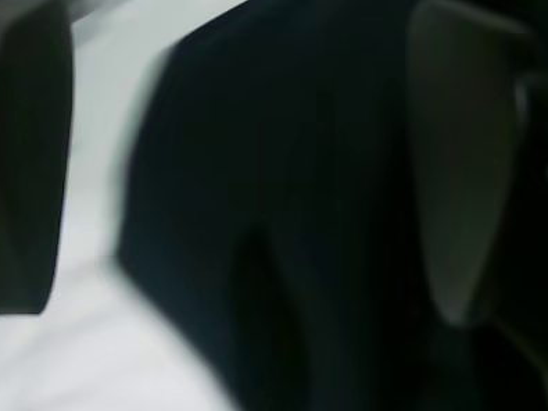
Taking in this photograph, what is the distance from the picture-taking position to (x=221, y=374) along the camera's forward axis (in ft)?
1.07

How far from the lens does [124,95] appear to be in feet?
1.25

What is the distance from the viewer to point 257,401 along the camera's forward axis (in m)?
0.32

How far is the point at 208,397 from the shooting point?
0.33 m

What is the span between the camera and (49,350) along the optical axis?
351mm

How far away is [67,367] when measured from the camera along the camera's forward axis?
347 millimetres
